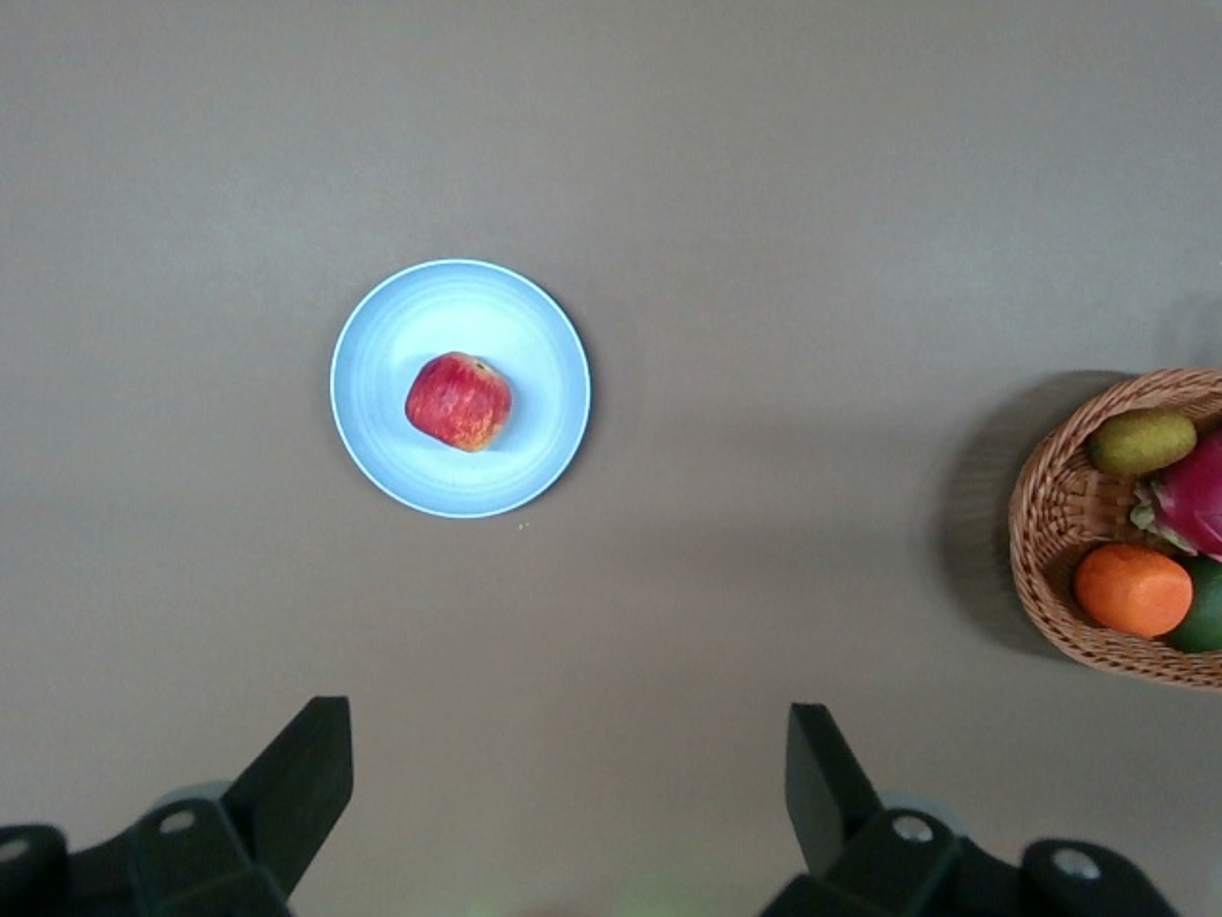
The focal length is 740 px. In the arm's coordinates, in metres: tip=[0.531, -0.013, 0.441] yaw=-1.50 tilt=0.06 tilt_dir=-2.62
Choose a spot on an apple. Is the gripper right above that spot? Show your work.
Apple: at (461, 400)
Where the gripper would land: (589, 465)
Offset right in the image ≈ -0.089 m
Offset up in the image ≈ 0.058 m
Image right, in the arm's axes = (cos(yaw), sin(yaw)) = (cos(-1.50), sin(-1.50)) = (0.071, -0.997)
Image up, in the arm's axes = (-sin(yaw), cos(yaw)) = (0.997, 0.071)
Move = offset right × image right + offset up × image up = -0.089 × (0.071, -0.997) + 0.058 × (0.997, 0.071) = (0.052, 0.093) m
New position = tip + move = (0.531, -0.013) + (0.052, 0.093) = (0.583, 0.080) m
Length of the move = √(0.052² + 0.093²) = 0.107 m
Lined up (within 0.02 m)? 0.107 ≥ 0.02, so no
